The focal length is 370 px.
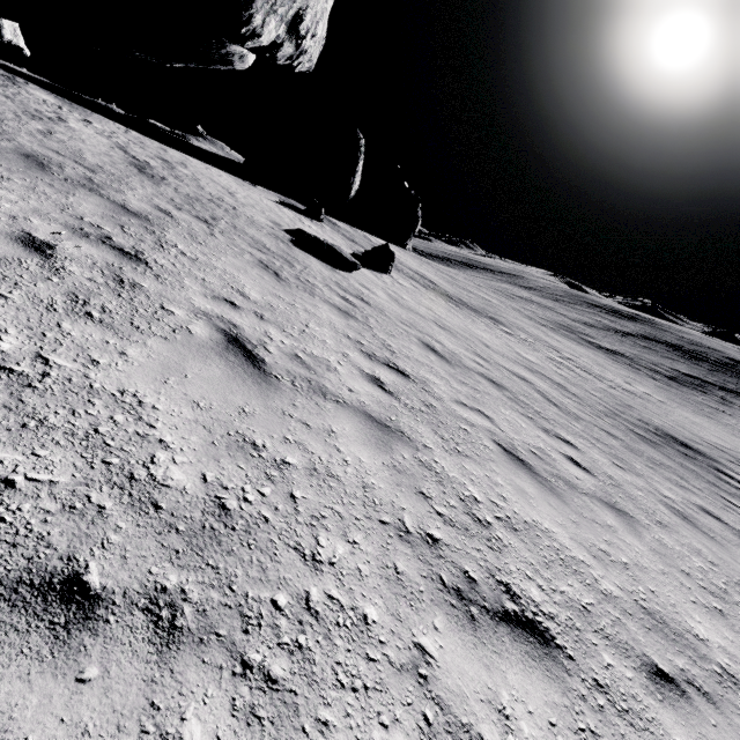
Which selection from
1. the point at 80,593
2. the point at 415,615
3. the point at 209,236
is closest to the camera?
the point at 80,593

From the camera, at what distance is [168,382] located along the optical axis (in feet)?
9.98

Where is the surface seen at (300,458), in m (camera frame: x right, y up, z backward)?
(-0.57, -0.73, -3.04)

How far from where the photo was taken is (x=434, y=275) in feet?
102

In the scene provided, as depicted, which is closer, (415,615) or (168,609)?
(168,609)

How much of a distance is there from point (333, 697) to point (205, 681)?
586mm

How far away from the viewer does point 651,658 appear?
308cm

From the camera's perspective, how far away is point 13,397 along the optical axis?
2225 mm

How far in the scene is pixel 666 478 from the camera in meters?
9.11

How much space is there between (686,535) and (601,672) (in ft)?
16.4

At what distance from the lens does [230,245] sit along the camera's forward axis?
25.6 feet

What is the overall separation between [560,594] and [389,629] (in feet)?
6.33

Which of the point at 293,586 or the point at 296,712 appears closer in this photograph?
the point at 296,712

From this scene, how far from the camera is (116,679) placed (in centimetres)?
140

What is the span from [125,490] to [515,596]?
286 cm

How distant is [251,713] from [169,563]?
0.76 m

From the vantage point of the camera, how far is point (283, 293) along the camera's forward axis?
6.84m

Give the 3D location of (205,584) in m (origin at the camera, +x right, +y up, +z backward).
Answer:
(-0.82, -1.07, -1.85)

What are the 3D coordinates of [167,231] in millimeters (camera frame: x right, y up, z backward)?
(-3576, 2435, -6520)

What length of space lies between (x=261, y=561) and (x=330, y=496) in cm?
80

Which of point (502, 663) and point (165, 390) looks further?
point (165, 390)

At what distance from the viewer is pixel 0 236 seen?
12.2 feet

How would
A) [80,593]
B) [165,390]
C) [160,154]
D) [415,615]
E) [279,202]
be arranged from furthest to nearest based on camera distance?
1. [279,202]
2. [160,154]
3. [165,390]
4. [415,615]
5. [80,593]
